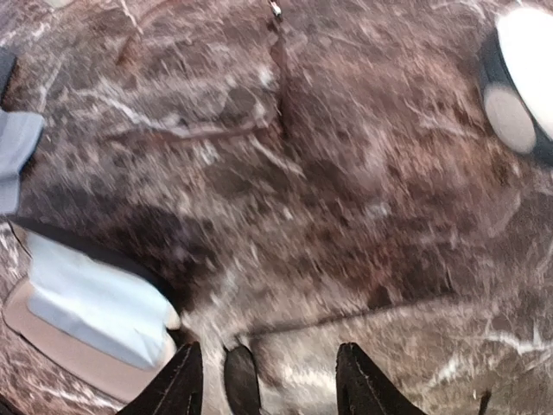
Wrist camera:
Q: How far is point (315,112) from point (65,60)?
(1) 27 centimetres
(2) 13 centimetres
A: 1
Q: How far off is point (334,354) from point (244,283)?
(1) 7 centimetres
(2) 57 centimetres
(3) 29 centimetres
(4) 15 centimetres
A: 1
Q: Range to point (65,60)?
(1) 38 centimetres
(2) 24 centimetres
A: 2
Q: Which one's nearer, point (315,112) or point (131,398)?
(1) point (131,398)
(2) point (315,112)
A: 1
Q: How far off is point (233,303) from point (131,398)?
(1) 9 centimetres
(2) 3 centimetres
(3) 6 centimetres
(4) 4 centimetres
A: 1
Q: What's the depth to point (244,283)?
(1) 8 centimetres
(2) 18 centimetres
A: 2
